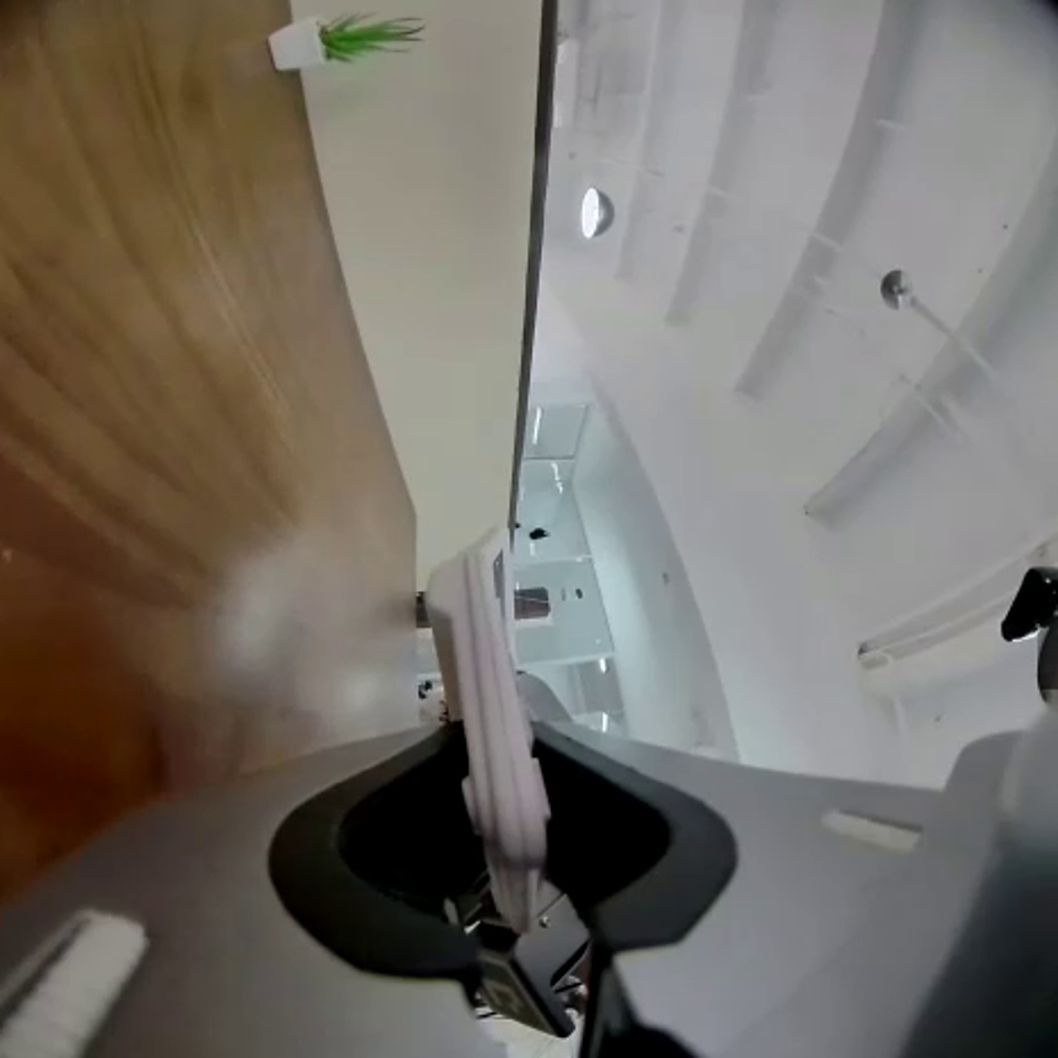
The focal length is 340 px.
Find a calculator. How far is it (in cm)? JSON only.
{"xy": [494, 713], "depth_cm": 9.0}
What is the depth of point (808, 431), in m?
2.231
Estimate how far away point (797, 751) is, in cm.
167.3
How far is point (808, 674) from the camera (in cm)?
186.2
